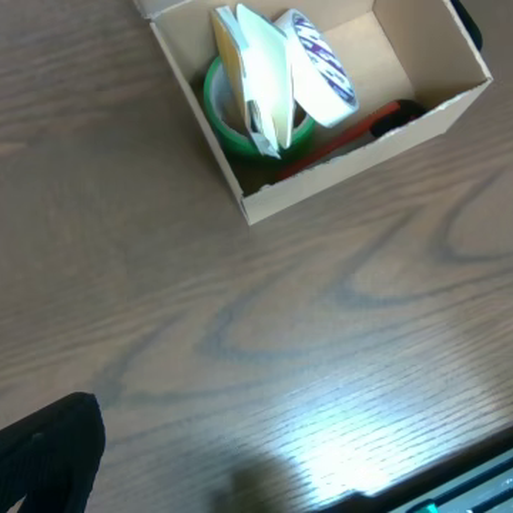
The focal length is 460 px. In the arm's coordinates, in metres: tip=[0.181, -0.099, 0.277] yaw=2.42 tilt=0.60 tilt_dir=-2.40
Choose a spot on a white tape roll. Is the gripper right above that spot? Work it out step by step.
White tape roll: pixel (324, 87)
Spot straight below the gripper: (284, 346)
Offset right in the picture ≈ 0.023 m
Offset up in the picture ≈ 0.186 m
Picture right, in the arm's axes = (cos(yaw), sin(yaw)) = (cos(2.42), sin(2.42)) = (-0.751, 0.661)
Picture up, in the arm's axes = (-sin(yaw), cos(yaw)) = (-0.661, -0.751)
Move = offset right · picture right + offset up · picture up = 0.023 · (-0.751, 0.661) + 0.186 · (-0.661, -0.751) = (-0.140, -0.124) m
Goal = tip + move = (0.181, -0.099) + (-0.140, -0.124) = (0.041, -0.223) m
Length of the move = √((-0.140)² + (-0.124)²) = 0.187 m
Lined up (within 0.02 m)? 0.187 ≥ 0.02, so no
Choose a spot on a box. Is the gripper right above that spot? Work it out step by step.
Box: pixel (399, 40)
Spot straight below the gripper: (284, 346)
Offset right in the picture ≈ 0.095 m
Offset up in the picture ≈ 0.263 m
Picture right, in the arm's axes = (cos(yaw), sin(yaw)) = (cos(2.42), sin(2.42)) = (-0.751, 0.661)
Picture up, in the arm's axes = (-sin(yaw), cos(yaw)) = (-0.661, -0.751)
Move = offset right · picture right + offset up · picture up = 0.095 · (-0.751, 0.661) + 0.263 · (-0.661, -0.751) = (-0.245, -0.135) m
Goal = tip + move = (0.181, -0.099) + (-0.245, -0.135) = (-0.064, -0.234) m
Length of the move = √((-0.245)² + (-0.135)²) = 0.280 m
Lined up (within 0.02 m)? 0.280 ≥ 0.02, so no
